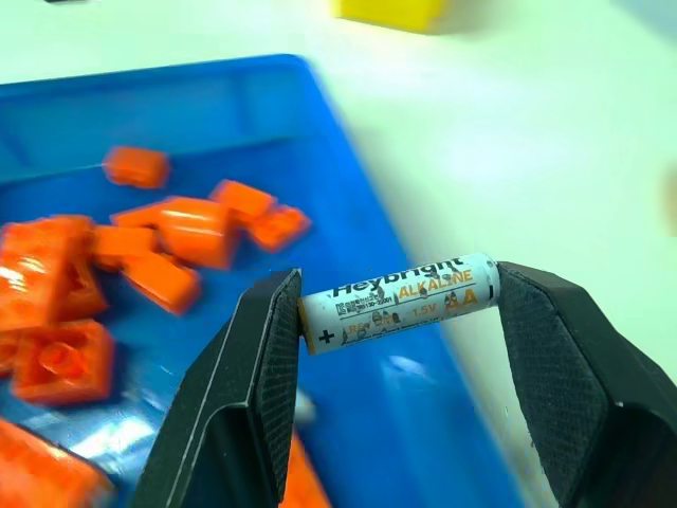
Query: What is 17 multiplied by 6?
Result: 17 multiplied by 6 is 102.
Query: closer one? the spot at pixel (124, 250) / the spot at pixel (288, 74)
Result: spot at pixel (124, 250)
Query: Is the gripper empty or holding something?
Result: Holding something
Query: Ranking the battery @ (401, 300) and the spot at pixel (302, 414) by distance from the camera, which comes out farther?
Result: spot at pixel (302, 414)
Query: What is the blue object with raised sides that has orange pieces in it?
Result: A blue plastic tray or bin
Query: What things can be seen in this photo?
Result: Gripper fingers, an AA battery, a blue tray, orange toy bricks, a yellow object and a pale surface
